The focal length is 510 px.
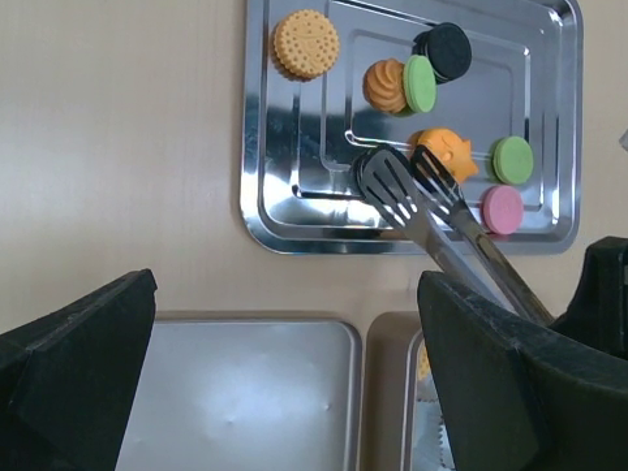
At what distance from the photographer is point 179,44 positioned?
329 mm

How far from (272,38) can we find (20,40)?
159 mm

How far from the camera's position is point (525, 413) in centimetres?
8.1

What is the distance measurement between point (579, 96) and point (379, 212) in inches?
10.48

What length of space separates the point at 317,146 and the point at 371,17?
0.12 metres

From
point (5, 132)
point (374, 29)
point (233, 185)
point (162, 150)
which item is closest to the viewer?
point (5, 132)

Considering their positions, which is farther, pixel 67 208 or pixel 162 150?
pixel 162 150

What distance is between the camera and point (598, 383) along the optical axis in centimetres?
6.8

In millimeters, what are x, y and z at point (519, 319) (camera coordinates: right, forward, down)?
(42, 104, 17)

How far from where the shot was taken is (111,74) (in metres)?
0.31

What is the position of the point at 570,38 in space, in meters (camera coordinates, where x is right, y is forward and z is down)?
(0.253, 0.500, -0.195)

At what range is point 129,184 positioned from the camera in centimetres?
31.6

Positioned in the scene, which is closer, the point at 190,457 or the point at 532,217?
the point at 190,457

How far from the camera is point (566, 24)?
50.0cm

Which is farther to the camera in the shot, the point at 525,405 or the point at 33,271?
the point at 33,271

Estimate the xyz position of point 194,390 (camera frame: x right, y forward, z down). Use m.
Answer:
(-0.079, 0.338, 0.103)

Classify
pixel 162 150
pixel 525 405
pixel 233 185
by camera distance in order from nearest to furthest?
pixel 525 405 → pixel 162 150 → pixel 233 185

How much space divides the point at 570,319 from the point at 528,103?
29.0cm

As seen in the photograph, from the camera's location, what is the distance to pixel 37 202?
0.29 m

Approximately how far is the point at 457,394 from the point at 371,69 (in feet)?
1.06

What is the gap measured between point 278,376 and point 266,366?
0.041 ft

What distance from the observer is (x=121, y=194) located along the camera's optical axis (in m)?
0.32

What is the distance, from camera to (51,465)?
0.297 ft
